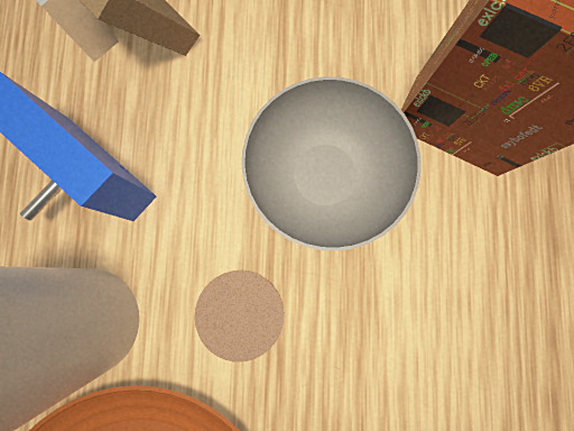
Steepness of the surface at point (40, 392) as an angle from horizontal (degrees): 89
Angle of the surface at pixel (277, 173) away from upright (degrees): 57
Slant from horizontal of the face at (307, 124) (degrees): 38
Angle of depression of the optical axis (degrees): 82
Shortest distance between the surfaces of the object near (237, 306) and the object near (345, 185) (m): 0.054
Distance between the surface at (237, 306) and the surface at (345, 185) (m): 0.160
